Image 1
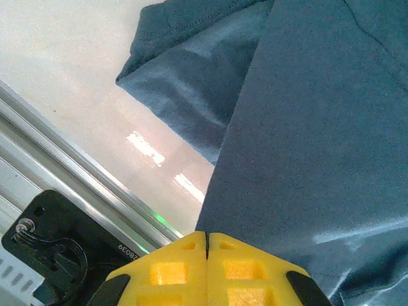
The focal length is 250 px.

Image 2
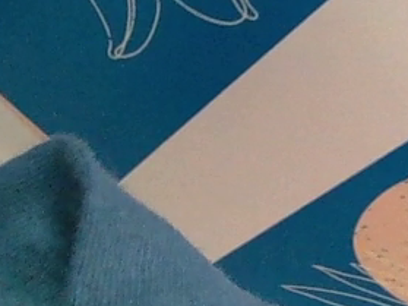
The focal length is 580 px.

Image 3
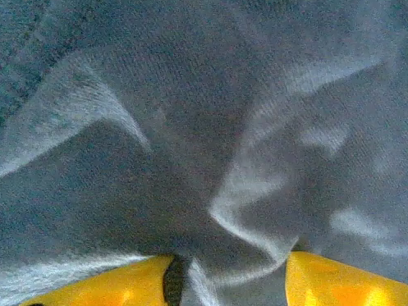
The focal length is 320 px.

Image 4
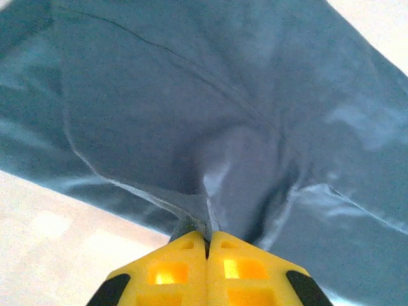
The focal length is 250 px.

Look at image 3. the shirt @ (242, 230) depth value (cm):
9.0
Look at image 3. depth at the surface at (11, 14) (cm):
6.6
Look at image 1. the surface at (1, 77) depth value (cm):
18.6
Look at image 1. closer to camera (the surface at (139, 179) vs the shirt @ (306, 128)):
shirt @ (306, 128)
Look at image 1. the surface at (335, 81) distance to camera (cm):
16.5
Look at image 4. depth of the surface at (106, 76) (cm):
17.2
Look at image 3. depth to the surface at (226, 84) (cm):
7.3
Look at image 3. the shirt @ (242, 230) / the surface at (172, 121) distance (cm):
3.7
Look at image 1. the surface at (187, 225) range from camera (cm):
20.9
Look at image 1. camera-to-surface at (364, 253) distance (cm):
19.6
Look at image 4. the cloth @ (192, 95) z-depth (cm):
18.7
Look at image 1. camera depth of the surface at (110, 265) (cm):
20.2
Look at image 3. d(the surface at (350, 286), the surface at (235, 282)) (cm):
3.8
